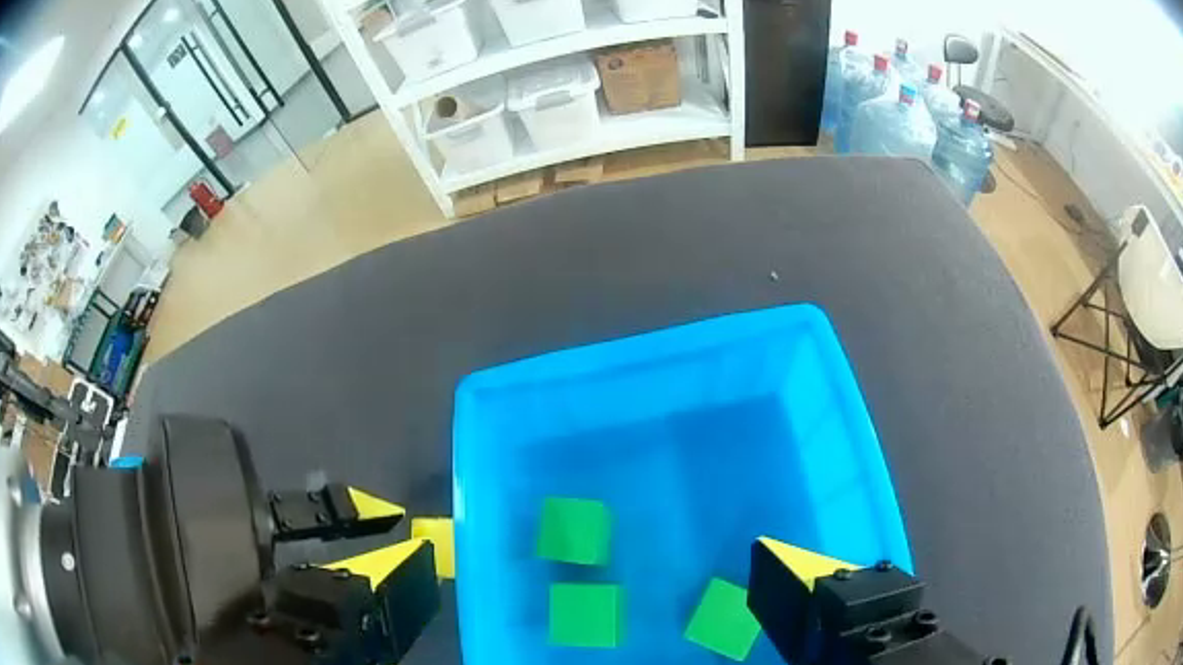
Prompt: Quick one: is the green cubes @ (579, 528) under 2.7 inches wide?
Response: yes

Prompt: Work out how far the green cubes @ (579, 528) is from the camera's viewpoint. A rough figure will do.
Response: 19 centimeters

